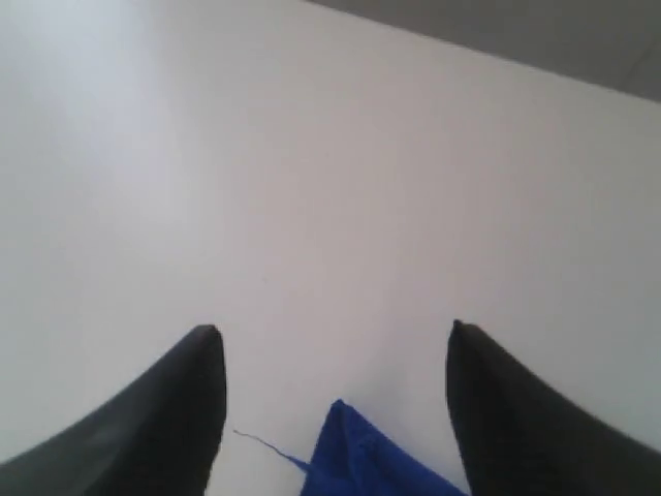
Quick one: in the hand's frame, is the blue towel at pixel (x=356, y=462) up or down from the tool line, and how far? -> 10.4cm down
With 11cm more along my pointing direction, would I still be short of the blue towel? (yes/no) -> no
Determine if the blue towel is positioned left of the end effector. (yes/no) -> no
